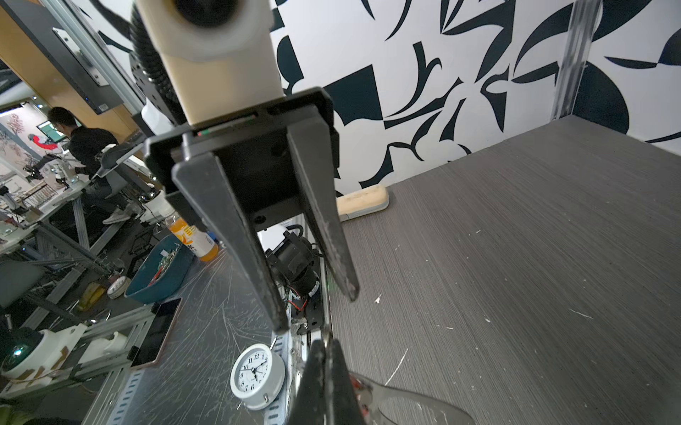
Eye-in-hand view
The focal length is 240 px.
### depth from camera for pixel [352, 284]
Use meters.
The distance from the camera to pixel [352, 284] comes out to 0.097 m.

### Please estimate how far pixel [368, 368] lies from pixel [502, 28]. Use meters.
A string stretched from pixel [368, 368] to pixel [502, 28] would measure 0.755 m.

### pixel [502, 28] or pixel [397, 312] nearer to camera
Comparing pixel [502, 28] and pixel [397, 312], the smaller distance from the camera belongs to pixel [397, 312].

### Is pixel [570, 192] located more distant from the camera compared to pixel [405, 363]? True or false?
True

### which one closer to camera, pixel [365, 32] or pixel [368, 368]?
Of pixel [365, 32] and pixel [368, 368], the camera is closer to pixel [368, 368].

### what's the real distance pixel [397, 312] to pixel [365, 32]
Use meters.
The direct distance between pixel [397, 312] and pixel [365, 32] works out to 0.574 m.

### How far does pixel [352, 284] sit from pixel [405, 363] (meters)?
The 3D distance between pixel [405, 363] and pixel [352, 284] comes to 0.361 m.

